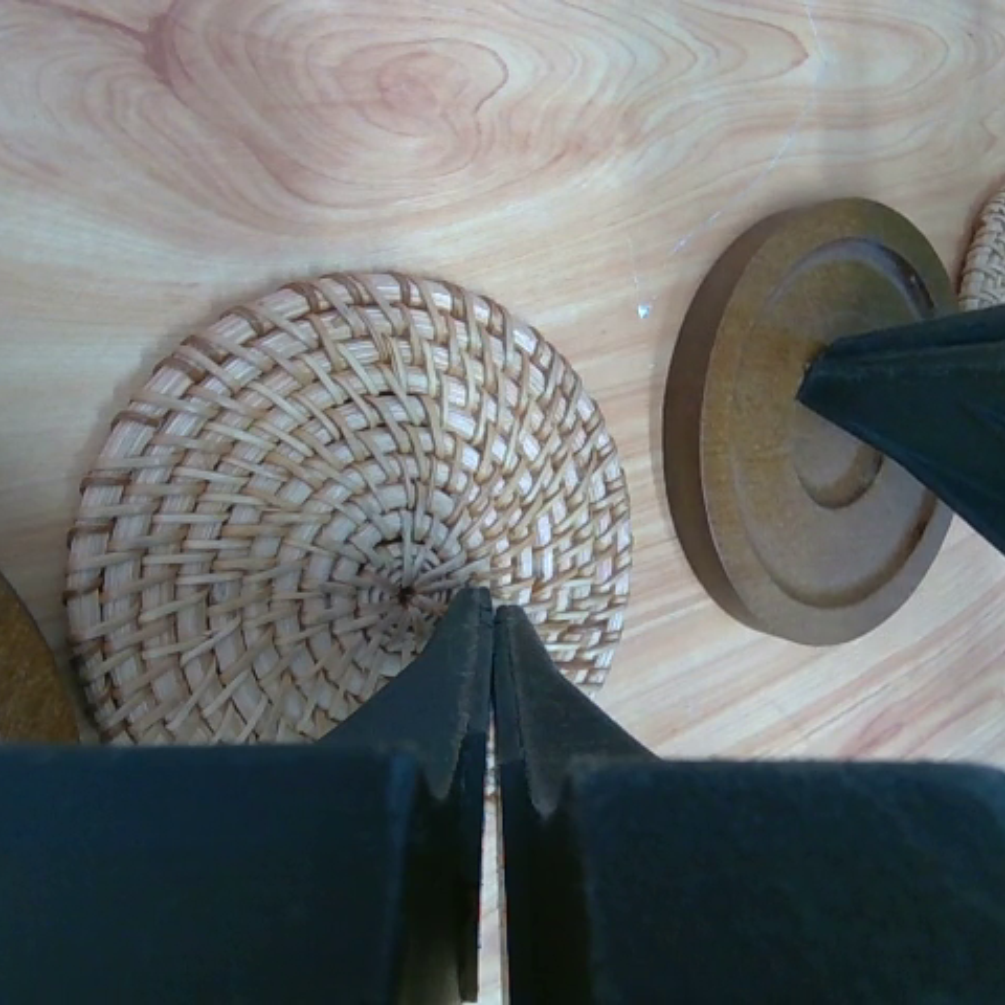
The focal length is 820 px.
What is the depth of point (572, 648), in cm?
16.8
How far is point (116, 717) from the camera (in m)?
0.121
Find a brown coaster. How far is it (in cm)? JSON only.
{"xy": [809, 532], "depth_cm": 20.1}
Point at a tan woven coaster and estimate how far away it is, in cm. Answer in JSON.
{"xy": [367, 444], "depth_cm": 13.8}
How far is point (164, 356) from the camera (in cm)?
12.4
